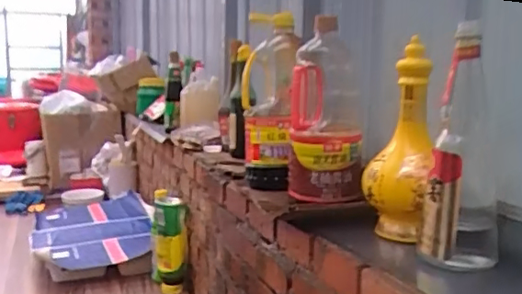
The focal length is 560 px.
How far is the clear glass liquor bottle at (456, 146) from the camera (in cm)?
62.4
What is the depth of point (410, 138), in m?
0.657
